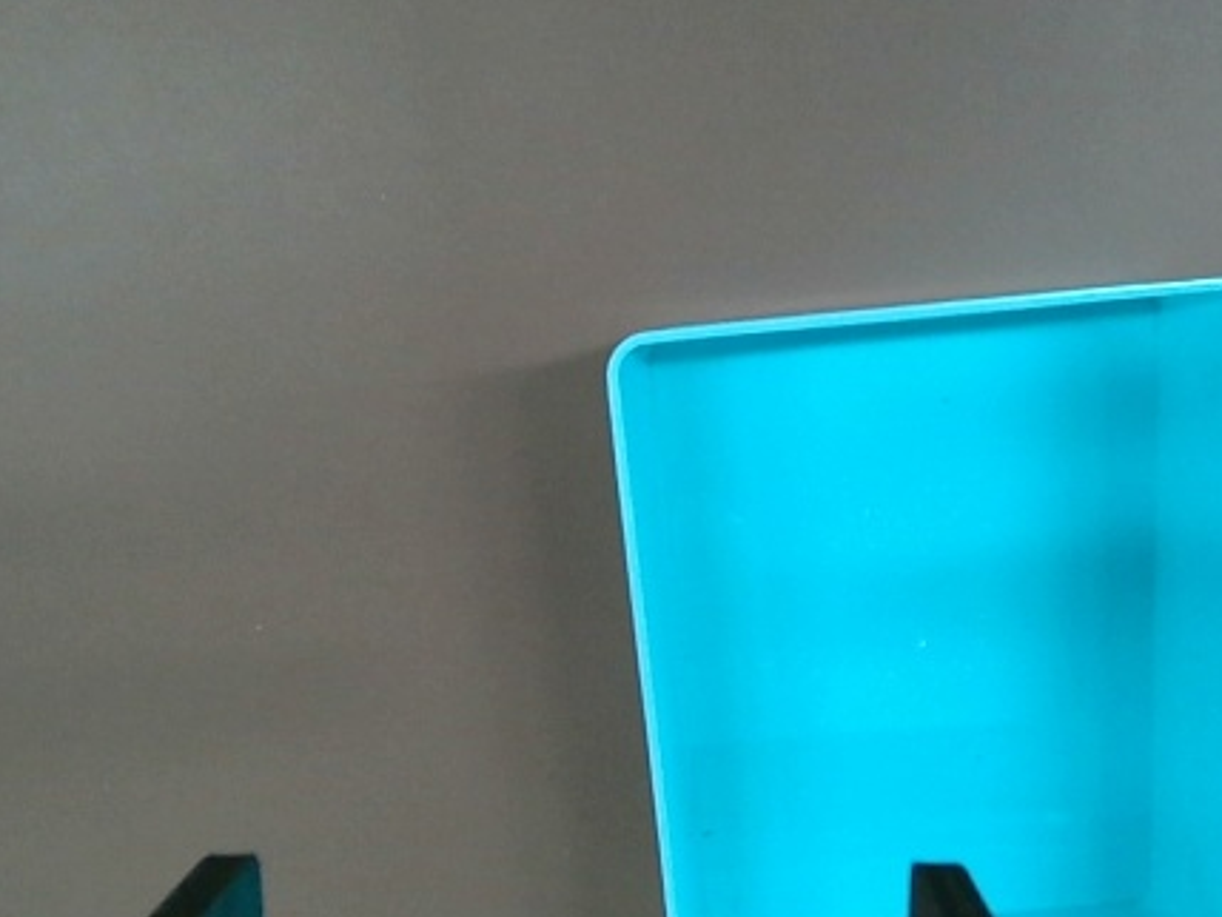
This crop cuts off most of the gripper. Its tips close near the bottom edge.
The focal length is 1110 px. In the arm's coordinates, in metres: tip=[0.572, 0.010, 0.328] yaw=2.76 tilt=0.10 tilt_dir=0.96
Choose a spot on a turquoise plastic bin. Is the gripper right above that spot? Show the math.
Turquoise plastic bin: at (967, 551)
Going straight down, the gripper lands at: (645, 517)
Gap right in the image ≈ 0.141 m
Gap up in the image ≈ -0.043 m
Image right, in the arm's axes = (cos(yaw), sin(yaw)) = (cos(2.76), sin(2.76)) = (-0.928, 0.372)
Image up, in the arm's axes = (-sin(yaw), cos(yaw)) = (-0.372, -0.928)
Move = gap right × image right + gap up × image up = 0.141 × (-0.928, 0.372) + (-0.043) × (-0.372, -0.928) = (-0.115, 0.092) m
Target = tip + move = (0.572, 0.010) + (-0.115, 0.092) = (0.457, 0.102) m
Distance to move = √((-0.115)² + 0.092²) = 0.147 m
Lined up (within 0.02 m)? 0.147 ≥ 0.02, so no
